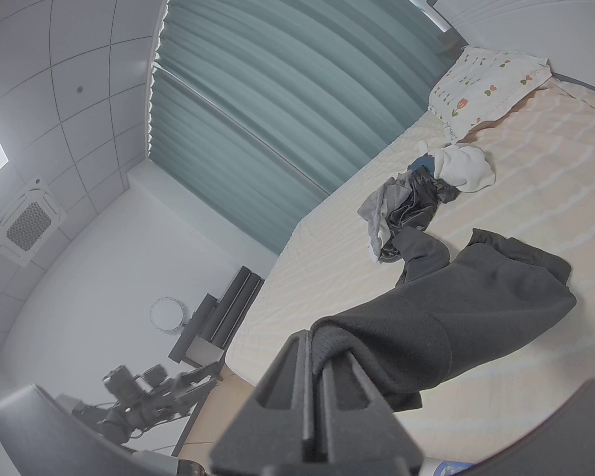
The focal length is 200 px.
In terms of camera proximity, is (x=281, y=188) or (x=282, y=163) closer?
(x=282, y=163)

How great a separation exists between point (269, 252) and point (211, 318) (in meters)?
1.364

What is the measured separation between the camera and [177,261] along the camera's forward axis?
287.9cm

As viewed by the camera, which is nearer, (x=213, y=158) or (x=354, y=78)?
(x=354, y=78)

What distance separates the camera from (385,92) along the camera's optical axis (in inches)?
47.39

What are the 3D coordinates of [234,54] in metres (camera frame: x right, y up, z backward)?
(-0.571, 1.585, -1.318)

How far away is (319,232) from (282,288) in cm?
42.7

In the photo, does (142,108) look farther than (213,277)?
No

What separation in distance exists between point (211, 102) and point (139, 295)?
2.708 metres

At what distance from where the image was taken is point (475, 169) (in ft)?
1.186

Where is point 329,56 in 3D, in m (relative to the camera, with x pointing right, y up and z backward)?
(0.223, 1.339, -1.142)

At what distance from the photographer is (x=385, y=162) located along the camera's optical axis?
1048 mm

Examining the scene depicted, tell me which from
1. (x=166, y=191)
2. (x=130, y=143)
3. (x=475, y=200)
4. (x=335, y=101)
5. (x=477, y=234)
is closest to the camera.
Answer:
(x=477, y=234)

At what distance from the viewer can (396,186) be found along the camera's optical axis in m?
0.540

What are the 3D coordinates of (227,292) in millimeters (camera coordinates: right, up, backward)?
(-1008, -791, -2784)

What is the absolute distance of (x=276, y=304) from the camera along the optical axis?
1.136m

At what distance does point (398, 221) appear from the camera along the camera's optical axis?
54.5cm

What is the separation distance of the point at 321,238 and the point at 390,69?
4.295ft

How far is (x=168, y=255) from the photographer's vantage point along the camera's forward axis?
284.1cm

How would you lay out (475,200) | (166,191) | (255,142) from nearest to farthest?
(475,200), (255,142), (166,191)

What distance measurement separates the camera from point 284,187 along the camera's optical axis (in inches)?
88.74

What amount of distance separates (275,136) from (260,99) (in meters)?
0.376

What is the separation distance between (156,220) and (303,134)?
2.727 meters
